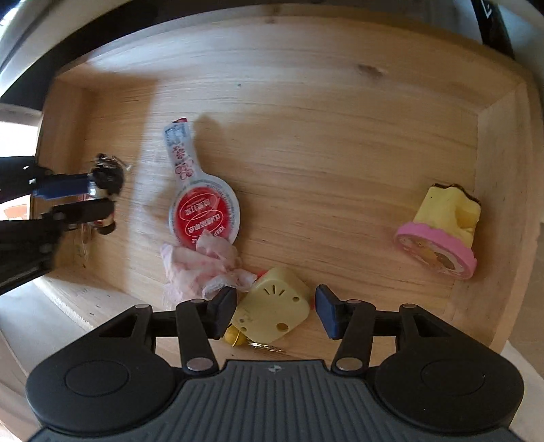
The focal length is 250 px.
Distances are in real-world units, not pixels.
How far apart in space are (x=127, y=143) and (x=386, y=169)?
256 mm

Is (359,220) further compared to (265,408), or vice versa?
(359,220)

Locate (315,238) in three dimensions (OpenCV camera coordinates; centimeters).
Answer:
(2.9, 0.4, 19.0)

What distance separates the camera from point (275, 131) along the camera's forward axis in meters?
0.186

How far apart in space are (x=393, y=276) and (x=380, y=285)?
0.012m

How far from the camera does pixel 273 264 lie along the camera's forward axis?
0.658ft

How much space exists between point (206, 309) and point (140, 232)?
18.4 centimetres

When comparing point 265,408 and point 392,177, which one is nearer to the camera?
point 265,408

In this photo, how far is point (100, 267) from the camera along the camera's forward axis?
0.874ft

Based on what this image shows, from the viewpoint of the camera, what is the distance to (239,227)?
0.636 feet

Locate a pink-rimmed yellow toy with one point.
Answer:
(442, 231)

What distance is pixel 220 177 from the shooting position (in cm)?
20.5

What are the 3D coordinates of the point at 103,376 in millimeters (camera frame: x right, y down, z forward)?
(-42, 35, 44)

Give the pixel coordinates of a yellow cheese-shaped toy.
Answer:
[275,313]

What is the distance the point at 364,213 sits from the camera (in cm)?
17.7

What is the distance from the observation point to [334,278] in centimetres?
19.0

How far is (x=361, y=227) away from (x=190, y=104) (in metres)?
0.183

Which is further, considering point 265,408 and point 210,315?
point 210,315

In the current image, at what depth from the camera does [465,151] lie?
14.6 centimetres
